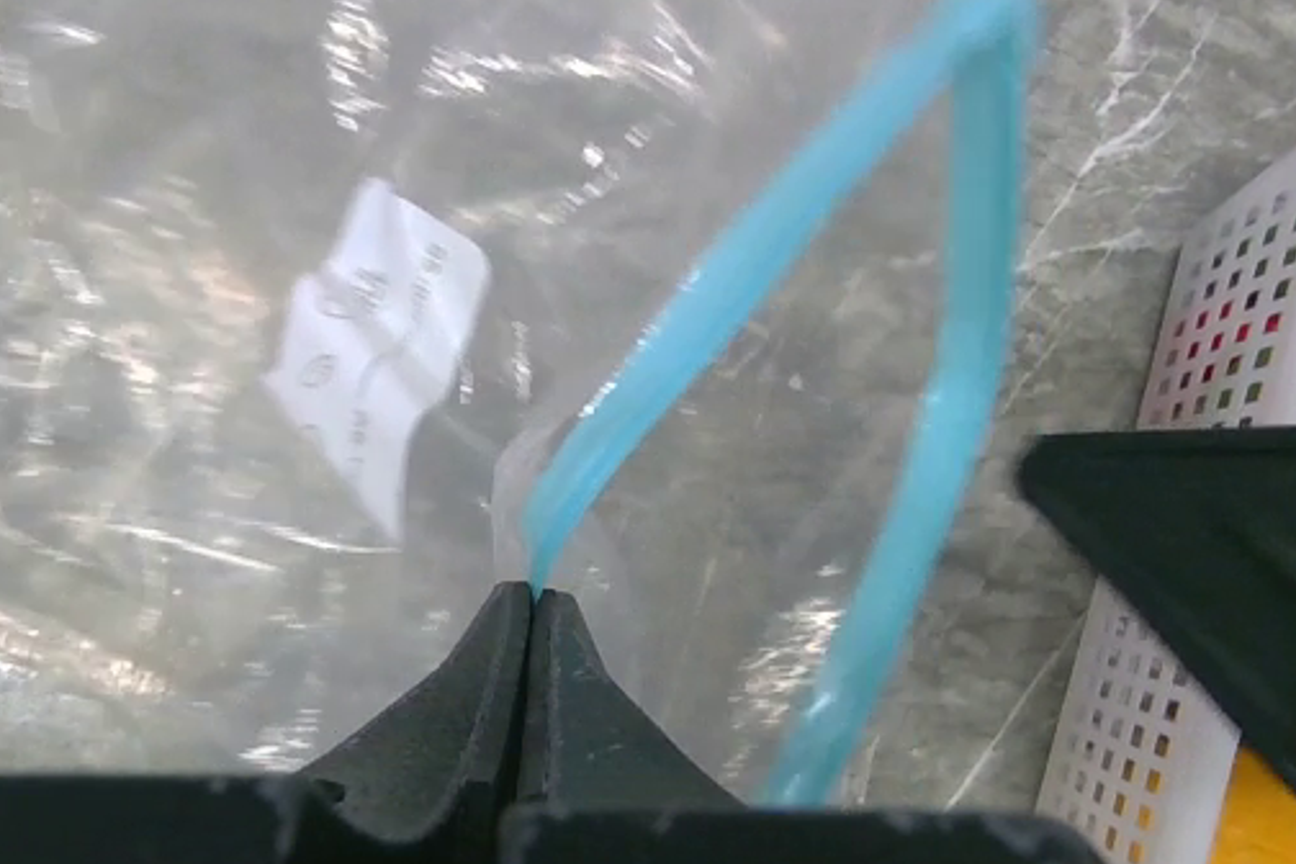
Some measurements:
gripper opening for the white printed label at (381, 325) - 2 in
lens-to-white printed label at (381, 325) distance - 12 in
length estimate for the white printed label at (381, 325) - 3 in
